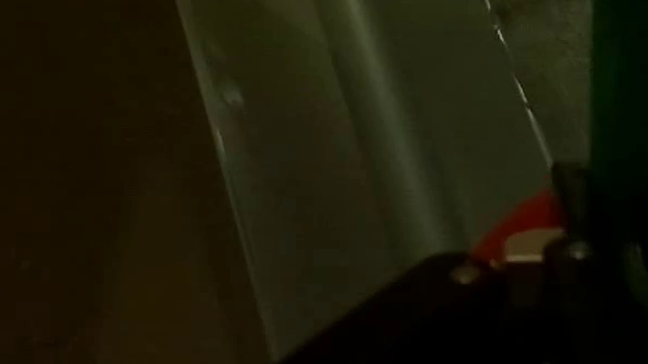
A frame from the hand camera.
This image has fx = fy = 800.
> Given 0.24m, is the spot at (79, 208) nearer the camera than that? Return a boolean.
False
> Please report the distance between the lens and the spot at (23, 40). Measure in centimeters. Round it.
Roughly 35cm.
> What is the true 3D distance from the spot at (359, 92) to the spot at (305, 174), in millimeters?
34mm or so.
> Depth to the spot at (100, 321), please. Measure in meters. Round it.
Close to 0.32m.
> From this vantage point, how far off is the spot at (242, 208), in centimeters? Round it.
Depth: 28cm.
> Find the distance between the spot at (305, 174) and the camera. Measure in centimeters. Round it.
Roughly 28cm from the viewpoint.
